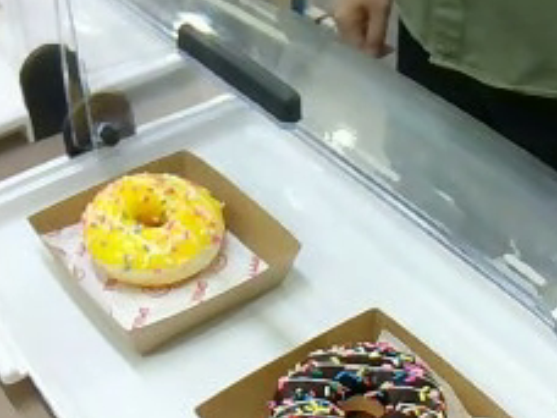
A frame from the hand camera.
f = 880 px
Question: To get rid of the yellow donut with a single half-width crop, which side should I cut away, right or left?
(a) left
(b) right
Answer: a

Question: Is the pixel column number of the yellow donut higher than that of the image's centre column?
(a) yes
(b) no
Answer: b

